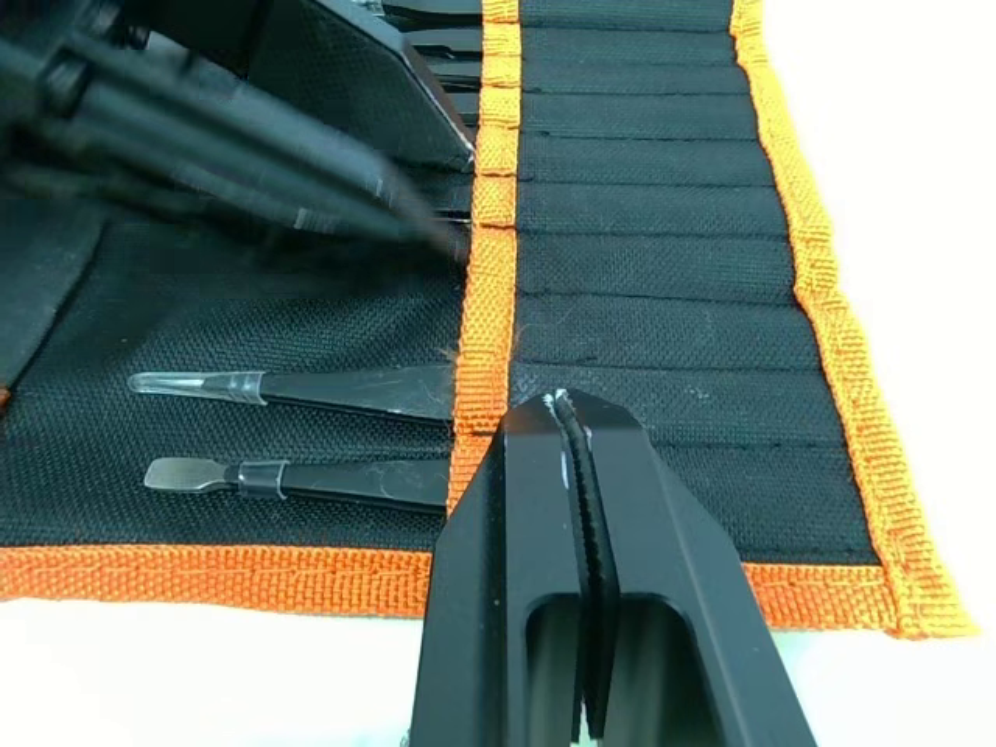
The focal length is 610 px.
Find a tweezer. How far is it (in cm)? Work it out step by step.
Position in the image: (416, 392)
Edges: (139, 392), (452, 392)
Size in pixels = 452 - 139 = 313 px
Actual size: about 6.1 cm
Depth = focal length * actual size / size in pixels = 610 * 6.1 / 313 = 11.9 cm
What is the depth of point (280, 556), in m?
0.098
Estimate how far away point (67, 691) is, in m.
0.095
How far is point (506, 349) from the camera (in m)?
0.116
